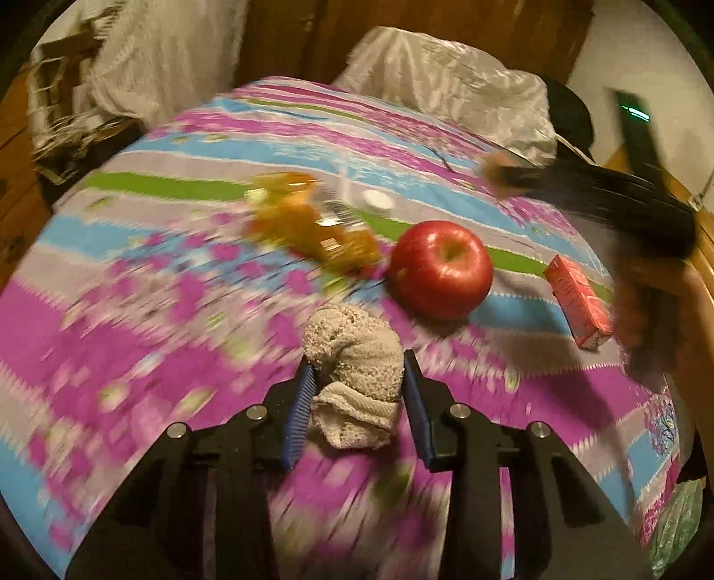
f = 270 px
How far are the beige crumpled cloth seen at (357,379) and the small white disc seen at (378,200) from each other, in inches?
9.5 inches.
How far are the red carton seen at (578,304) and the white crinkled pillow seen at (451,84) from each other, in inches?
55.3 inches.
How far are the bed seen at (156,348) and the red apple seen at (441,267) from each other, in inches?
7.5 inches.
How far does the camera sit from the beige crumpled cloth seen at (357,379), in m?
0.098 metres.
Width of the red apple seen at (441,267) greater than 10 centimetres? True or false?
False.
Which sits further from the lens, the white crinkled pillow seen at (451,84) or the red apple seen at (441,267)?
The white crinkled pillow.
